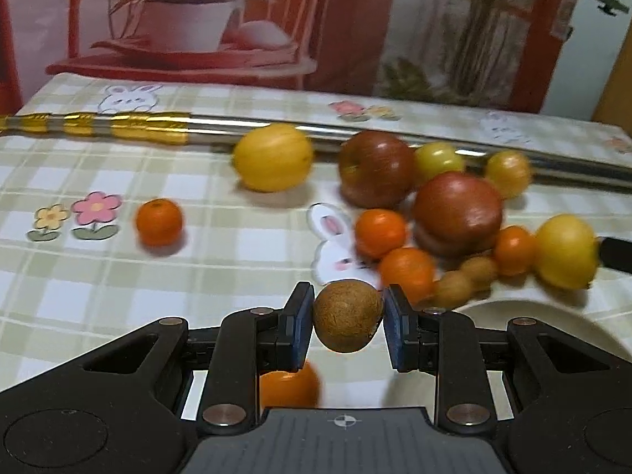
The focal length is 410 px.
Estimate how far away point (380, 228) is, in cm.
27.7
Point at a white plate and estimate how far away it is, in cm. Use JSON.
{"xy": [568, 319], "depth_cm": 24.0}
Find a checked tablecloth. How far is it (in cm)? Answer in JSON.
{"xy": [50, 291], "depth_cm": 21.4}
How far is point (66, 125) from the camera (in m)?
0.335
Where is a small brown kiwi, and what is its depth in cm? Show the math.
Pixel: (347, 316)
Edge pixels: (348, 279), (348, 353)
Size in pixels = 353 − 279 = 74 px
Physical size ≈ 2.6 cm
Depth = focal length × physical size ÷ size in pixels = 410 × 2.6 ÷ 74 = 14.4 cm
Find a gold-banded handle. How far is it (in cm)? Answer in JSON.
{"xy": [144, 126], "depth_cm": 34.8}
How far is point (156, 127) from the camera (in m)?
0.349
